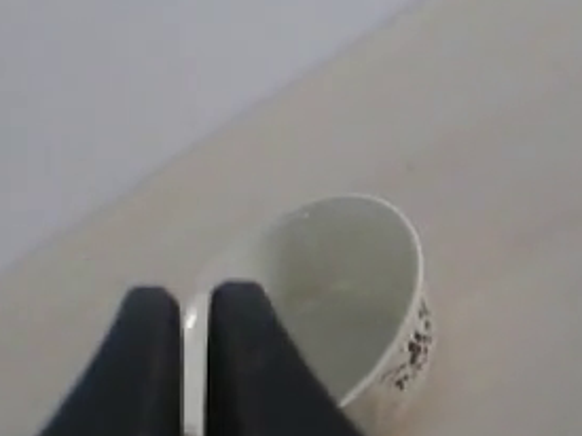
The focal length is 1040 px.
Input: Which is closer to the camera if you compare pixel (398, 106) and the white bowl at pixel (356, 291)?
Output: The white bowl at pixel (356, 291)
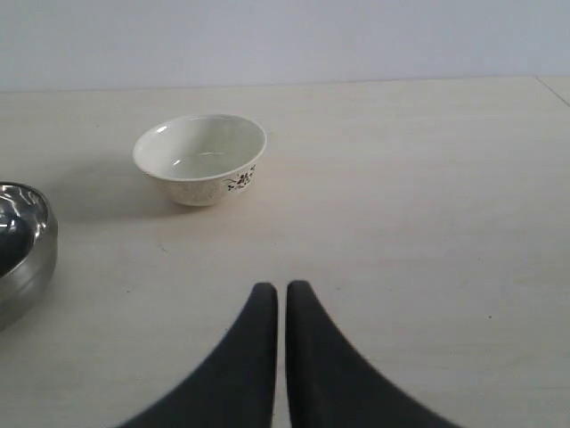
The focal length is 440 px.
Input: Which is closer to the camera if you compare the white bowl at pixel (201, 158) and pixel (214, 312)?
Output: Pixel (214, 312)
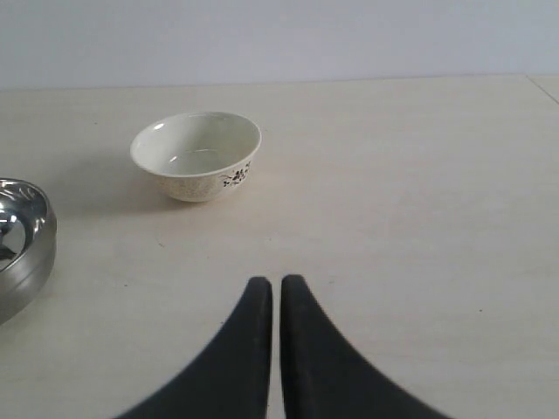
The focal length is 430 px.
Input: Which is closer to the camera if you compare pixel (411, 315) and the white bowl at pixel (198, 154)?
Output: Pixel (411, 315)
